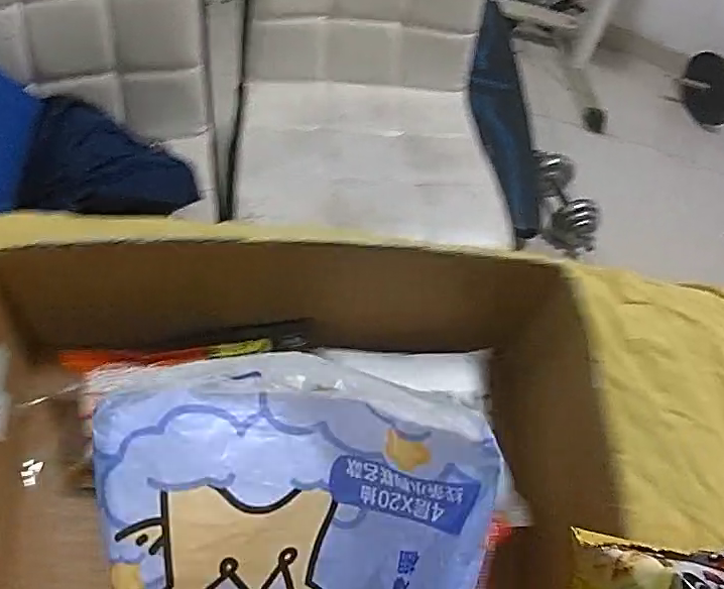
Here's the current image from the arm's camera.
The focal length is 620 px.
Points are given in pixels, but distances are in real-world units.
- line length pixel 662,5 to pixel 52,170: 8 ft
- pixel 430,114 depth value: 4 ft
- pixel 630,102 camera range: 7 ft
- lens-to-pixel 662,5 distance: 7 ft
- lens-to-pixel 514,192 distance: 5 ft
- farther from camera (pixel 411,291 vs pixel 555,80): pixel 555,80
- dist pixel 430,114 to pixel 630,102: 5 ft
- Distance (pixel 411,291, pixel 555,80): 6 ft
